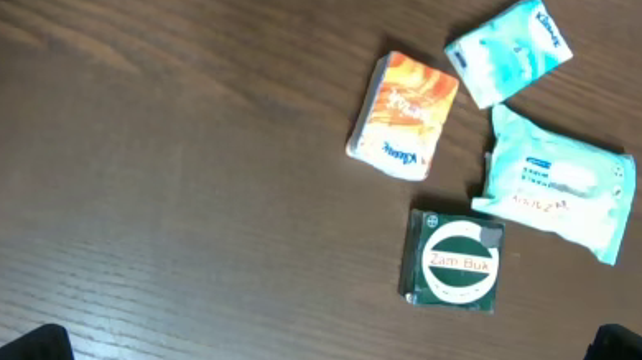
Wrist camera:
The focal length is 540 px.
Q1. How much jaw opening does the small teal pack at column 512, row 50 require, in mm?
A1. 52 mm

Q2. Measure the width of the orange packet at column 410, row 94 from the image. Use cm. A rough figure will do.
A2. 5 cm

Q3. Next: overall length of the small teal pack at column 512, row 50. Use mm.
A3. 76 mm

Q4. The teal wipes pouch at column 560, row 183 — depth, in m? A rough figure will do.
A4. 0.37 m

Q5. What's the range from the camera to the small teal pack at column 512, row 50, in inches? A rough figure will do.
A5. 14 in

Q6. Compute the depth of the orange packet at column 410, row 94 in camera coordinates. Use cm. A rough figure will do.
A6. 35 cm

